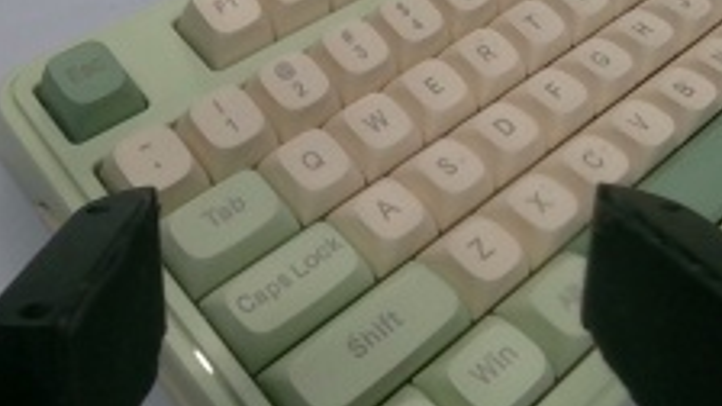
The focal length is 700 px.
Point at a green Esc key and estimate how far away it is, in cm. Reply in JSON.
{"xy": [91, 98], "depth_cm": 15.2}
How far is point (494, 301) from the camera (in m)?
0.14
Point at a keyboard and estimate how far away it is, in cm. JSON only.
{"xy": [662, 1], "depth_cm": 19.4}
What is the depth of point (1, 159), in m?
0.18
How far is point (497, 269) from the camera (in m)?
0.14
